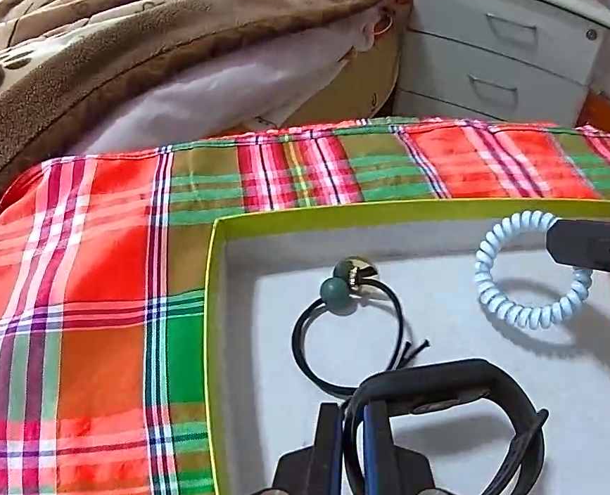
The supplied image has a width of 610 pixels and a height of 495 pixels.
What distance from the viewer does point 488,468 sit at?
0.449 ft

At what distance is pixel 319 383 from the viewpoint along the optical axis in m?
0.162

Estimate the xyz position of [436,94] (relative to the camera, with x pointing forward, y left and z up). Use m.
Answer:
(0.843, -0.267, 0.329)

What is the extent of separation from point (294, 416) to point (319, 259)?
0.256ft

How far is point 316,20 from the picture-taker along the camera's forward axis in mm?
520

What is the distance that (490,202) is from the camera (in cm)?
20.1

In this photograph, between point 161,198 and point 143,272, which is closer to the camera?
point 143,272

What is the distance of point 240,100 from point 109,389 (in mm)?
387

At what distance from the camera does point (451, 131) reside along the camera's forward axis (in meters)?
0.296

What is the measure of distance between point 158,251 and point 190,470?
0.111 meters

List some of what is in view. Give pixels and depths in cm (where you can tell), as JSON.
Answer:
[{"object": "black wristband", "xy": [470, 383], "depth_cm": 12.0}, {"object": "black hair tie", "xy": [350, 337]}, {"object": "plaid cloth", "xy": [62, 383], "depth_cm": 15.9}, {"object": "shallow tray", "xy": [217, 355], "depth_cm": 14.9}]

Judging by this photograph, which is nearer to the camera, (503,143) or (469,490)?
(469,490)

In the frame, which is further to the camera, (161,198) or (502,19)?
(502,19)

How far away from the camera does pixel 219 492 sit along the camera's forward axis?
0.106 m

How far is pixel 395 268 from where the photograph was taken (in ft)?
0.678

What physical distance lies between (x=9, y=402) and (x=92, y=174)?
14.8cm

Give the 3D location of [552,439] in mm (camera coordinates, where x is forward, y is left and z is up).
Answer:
(143, -101, -77)

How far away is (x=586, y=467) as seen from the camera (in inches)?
5.23
